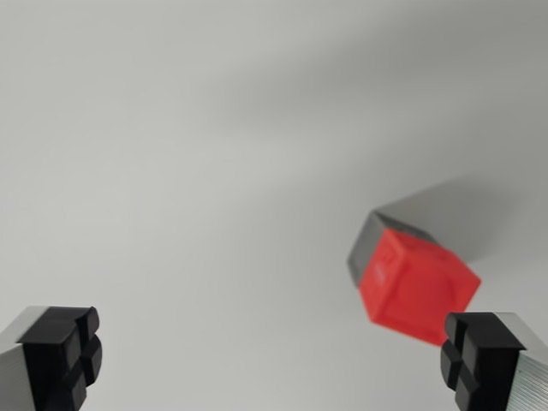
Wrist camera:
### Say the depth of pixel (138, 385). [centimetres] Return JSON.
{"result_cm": 42.6}

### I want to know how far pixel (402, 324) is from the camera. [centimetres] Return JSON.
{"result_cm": 29.0}

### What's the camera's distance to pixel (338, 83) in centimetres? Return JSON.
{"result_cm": 35.3}

